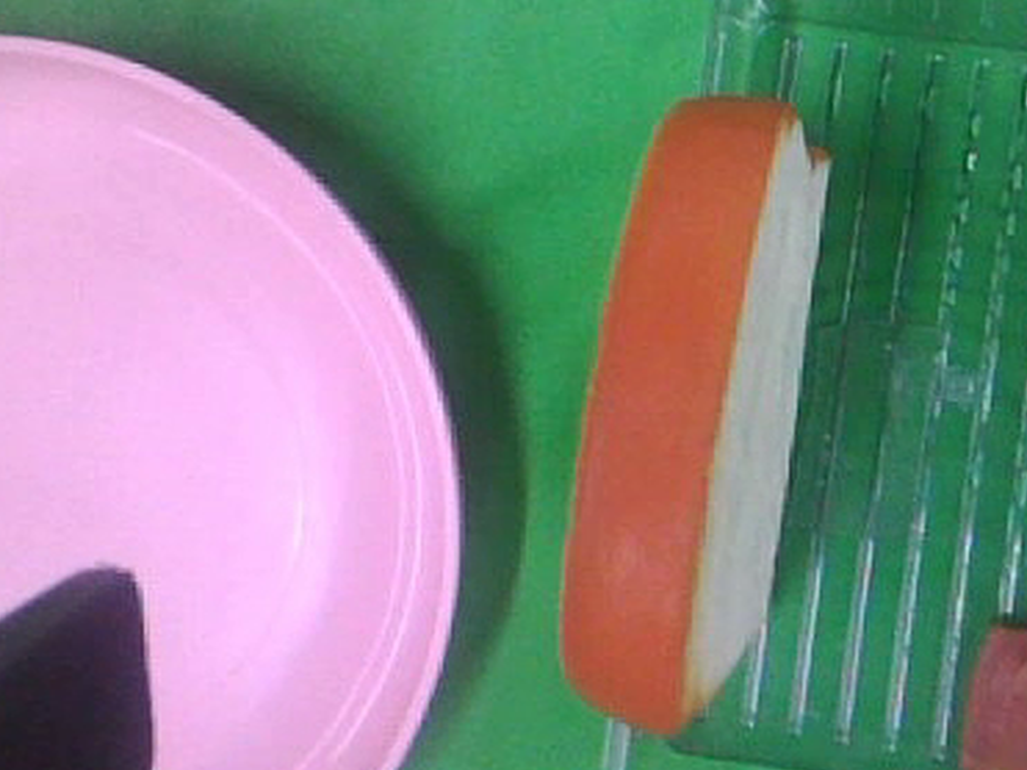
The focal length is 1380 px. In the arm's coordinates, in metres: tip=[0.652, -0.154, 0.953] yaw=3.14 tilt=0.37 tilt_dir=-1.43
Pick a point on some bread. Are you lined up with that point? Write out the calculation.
Bread: pixel (698, 397)
Spot straight below the gripper: (687, 543)
Gap right in the image ≈ 0.001 m
Gap up in the image ≈ 0.020 m
Image right, in the arm's axes = (cos(yaw), sin(yaw)) = (cos(3.14), sin(3.14)) = (-1.000, 0.002)
Image up, in the arm's axes = (-sin(yaw), cos(yaw)) = (-0.002, -1.000)
Move = gap right * image right + gap up * image up = 0.001 * (-1.000, 0.002) + 0.020 * (-0.002, -1.000) = (-0.001, -0.020) m
Goal = tip + move = (0.652, -0.154) + (-0.001, -0.020) = (0.651, -0.174) m
Length of the move = sqrt((-0.001)^2 + (-0.020)^2) = 0.02002 m
Lined up (within 0.02 m)? 0.02002 >= 0.02, so no
